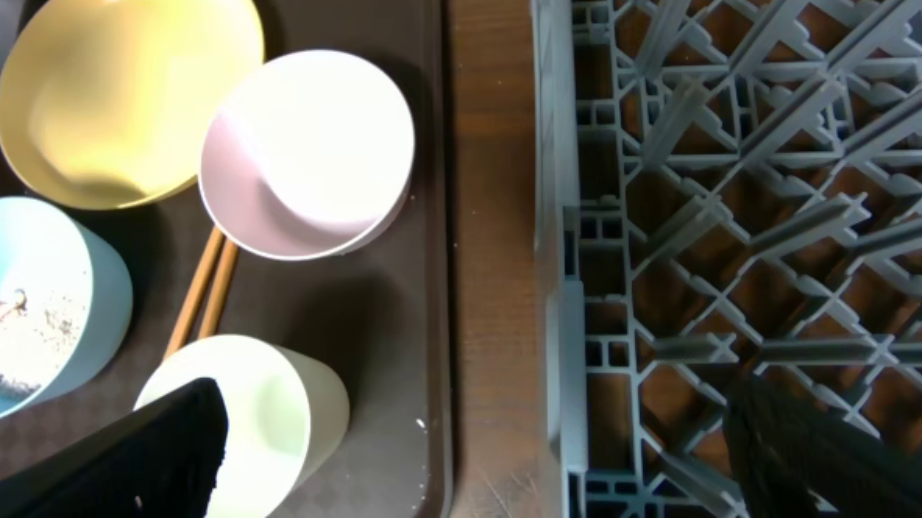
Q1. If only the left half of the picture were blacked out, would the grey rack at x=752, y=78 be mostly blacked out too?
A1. No

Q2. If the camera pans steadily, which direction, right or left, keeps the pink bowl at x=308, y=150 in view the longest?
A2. Left

